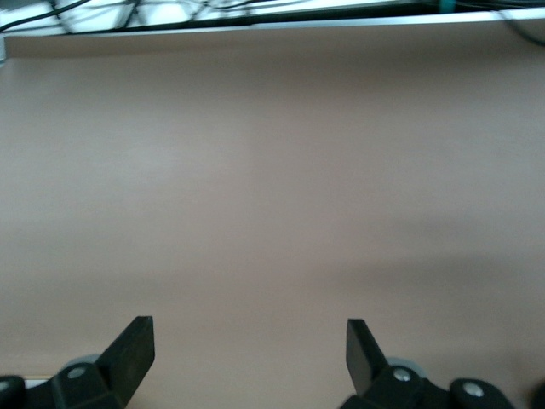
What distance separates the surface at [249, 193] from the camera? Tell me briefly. The range from the camera to the surface at [249, 193] is 51.5 cm.
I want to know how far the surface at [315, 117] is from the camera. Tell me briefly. Looking through the camera, the surface at [315, 117] is about 50.1 cm away.
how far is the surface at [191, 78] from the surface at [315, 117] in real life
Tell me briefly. Taking depth into account, the surface at [315, 117] and the surface at [191, 78] are 20.0 cm apart.
